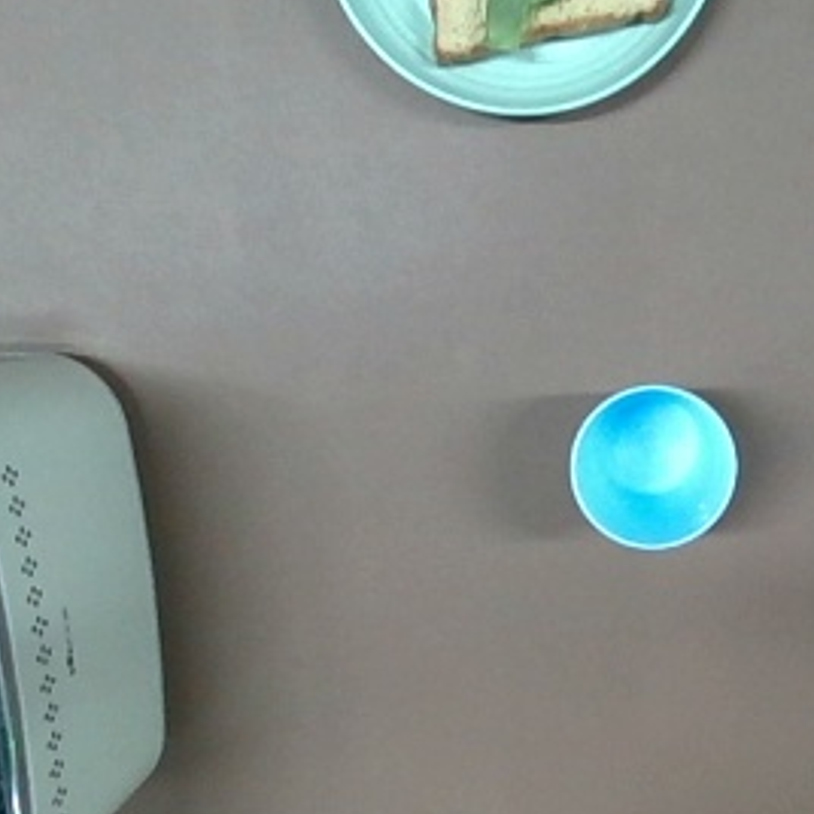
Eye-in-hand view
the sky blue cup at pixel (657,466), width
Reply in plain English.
Side to side, the width of the sky blue cup at pixel (657,466) is about 8.3 centimeters.
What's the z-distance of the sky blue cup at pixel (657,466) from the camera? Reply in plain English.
The camera sees the sky blue cup at pixel (657,466) at a depth of 62.5 centimeters.
